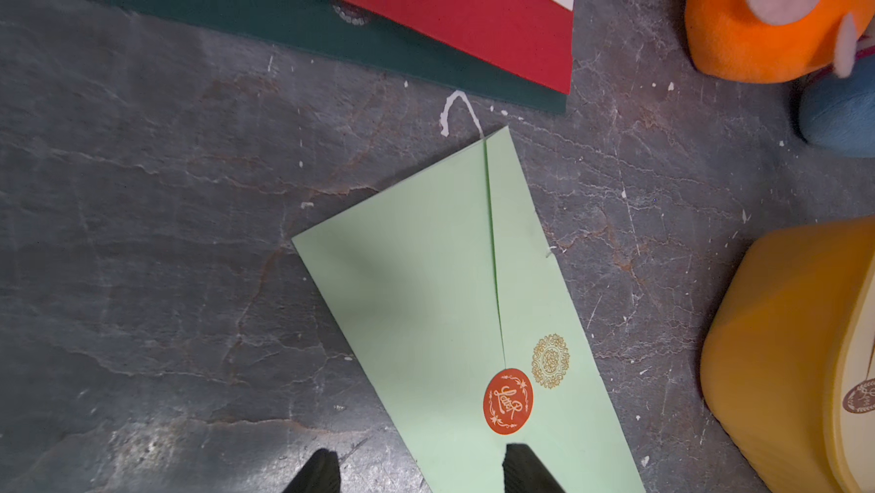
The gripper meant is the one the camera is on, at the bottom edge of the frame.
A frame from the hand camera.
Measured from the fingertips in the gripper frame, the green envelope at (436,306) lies 7mm right, 12mm up and 66mm forward.
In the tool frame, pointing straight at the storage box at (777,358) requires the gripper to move down.
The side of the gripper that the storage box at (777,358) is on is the right.
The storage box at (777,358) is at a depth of 179mm.
